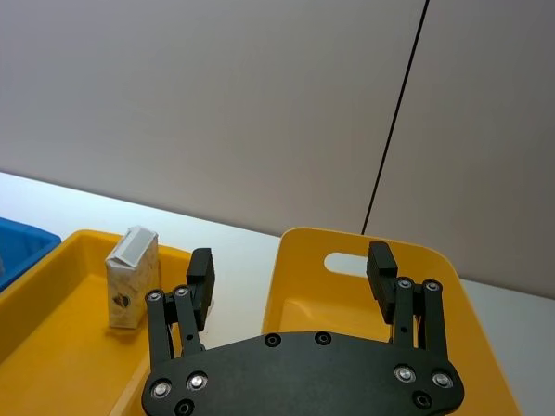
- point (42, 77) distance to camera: 57cm.
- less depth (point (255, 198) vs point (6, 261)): Point (6, 261).
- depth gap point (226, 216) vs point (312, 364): 53cm.
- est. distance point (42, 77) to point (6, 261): 29cm.
